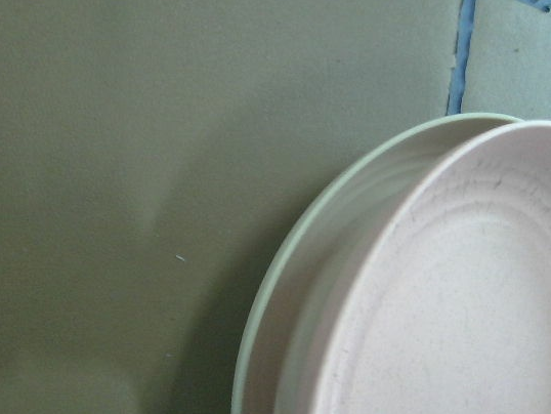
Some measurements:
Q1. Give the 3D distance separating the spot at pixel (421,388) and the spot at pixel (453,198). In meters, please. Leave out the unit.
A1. 0.079

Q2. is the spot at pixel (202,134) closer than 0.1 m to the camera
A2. no

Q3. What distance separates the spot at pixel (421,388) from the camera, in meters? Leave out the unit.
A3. 0.196

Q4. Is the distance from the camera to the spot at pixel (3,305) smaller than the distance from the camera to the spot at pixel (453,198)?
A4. yes

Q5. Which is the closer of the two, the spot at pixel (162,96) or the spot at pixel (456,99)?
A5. spot at pixel (162,96)

